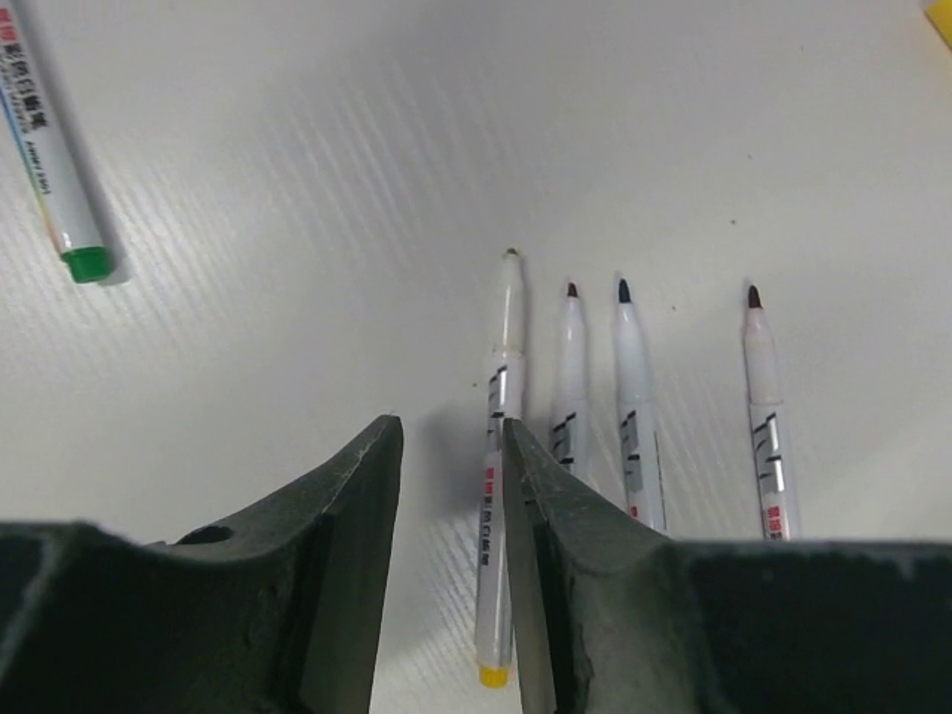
Straight-line range from the fingertips to the yellow cap at x=494, y=677: 82 millimeters.
The horizontal offset in the image from the tool tip to the green cap at x=91, y=264 is 103 millimeters to the left.
With respect to the gripper tips, the lateral displacement of the pen at x=507, y=363 is 8 millimeters to the right.
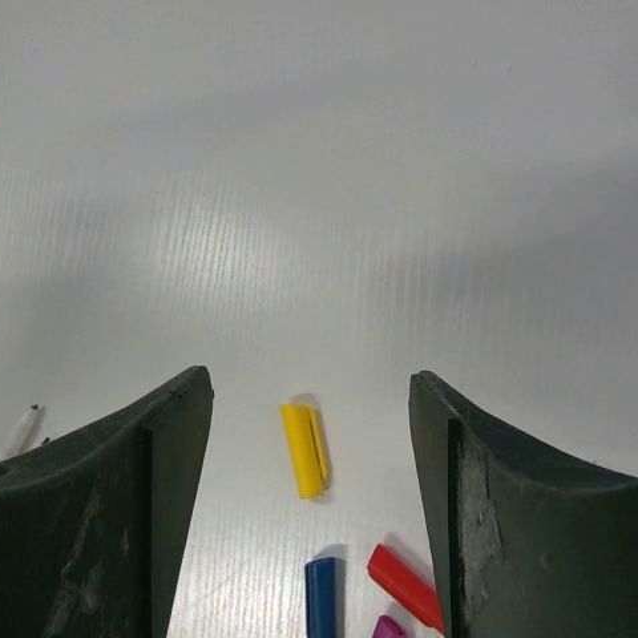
Straight-line range from the fingertips to the yellow cap at x=298, y=418: 88 millimeters.
The horizontal offset in the image from the tool tip to the blue cap at x=315, y=584 is 3 millimeters to the left.
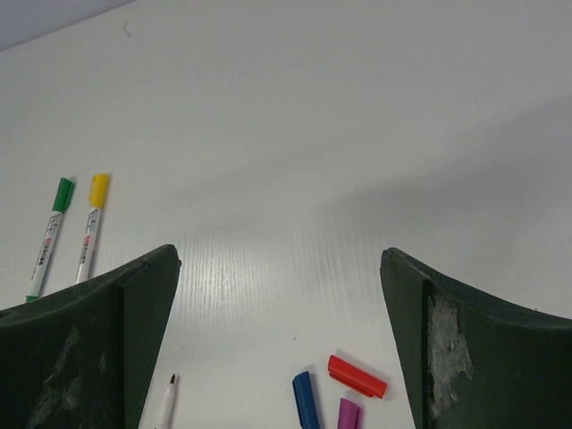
Straight-line range from the fingertips to the pen at x=66, y=187: 356 millimeters.
The horizontal offset in the image from the tool tip to the red cap at x=350, y=375 is 43 millimeters to the right.
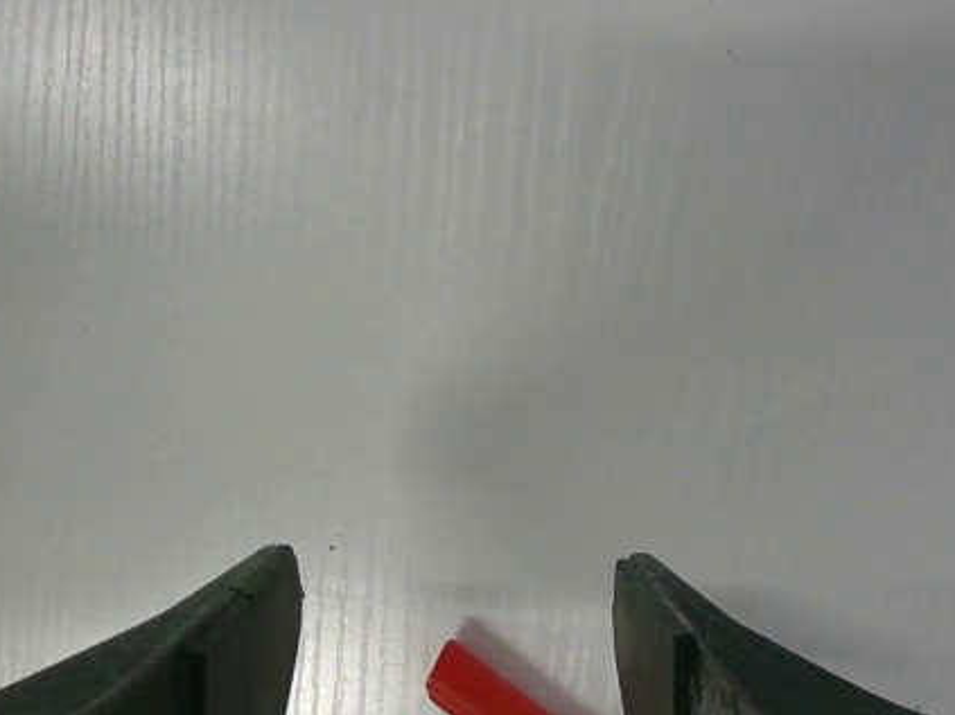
Straight-line range from the fingertips to the stubby red plastic cap: 44 millimeters.
